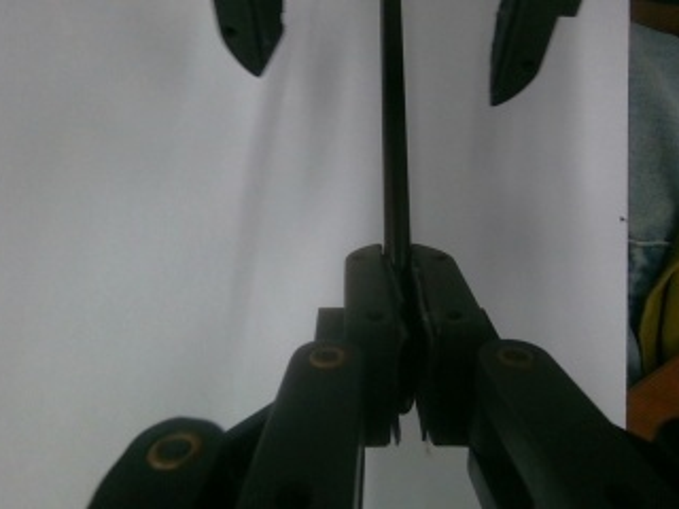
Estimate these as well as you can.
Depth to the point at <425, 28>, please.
Roughly 0.189 meters from the viewpoint.
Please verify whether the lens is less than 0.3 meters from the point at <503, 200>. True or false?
true
